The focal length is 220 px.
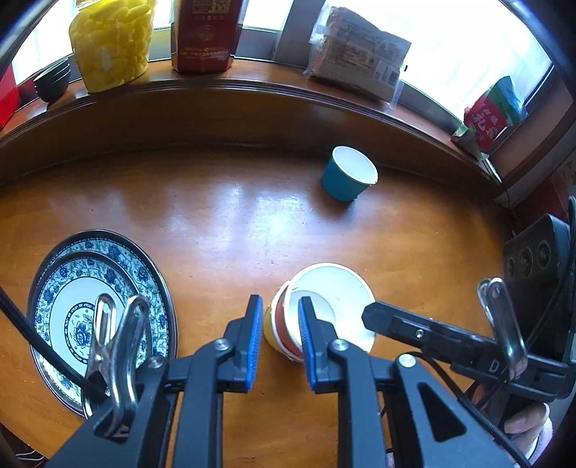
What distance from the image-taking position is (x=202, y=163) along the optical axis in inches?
9.69

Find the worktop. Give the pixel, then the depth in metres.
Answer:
(223, 223), 0.220 metres

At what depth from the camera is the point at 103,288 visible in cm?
14.6

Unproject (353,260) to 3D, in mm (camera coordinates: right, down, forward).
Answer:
(84, 21, 243)

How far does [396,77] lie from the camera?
0.226 m

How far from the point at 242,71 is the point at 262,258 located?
22.6 cm

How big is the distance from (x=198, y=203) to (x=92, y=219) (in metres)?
0.130

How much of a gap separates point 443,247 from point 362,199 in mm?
183

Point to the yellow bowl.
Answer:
[270, 333]

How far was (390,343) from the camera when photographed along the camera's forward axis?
0.210 m

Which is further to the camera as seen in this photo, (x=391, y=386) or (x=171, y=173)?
(x=171, y=173)

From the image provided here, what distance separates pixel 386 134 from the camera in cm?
27.9

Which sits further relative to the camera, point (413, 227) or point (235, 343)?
point (413, 227)

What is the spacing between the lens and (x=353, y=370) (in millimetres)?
63

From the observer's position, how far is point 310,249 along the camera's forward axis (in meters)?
0.234

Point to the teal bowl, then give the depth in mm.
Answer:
(347, 175), 236 mm

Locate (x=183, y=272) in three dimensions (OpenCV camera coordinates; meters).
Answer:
(-0.088, 0.028, 0.189)

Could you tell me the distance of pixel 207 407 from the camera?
4.7 centimetres

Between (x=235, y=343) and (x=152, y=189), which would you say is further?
(x=152, y=189)

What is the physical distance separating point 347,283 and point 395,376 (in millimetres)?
83
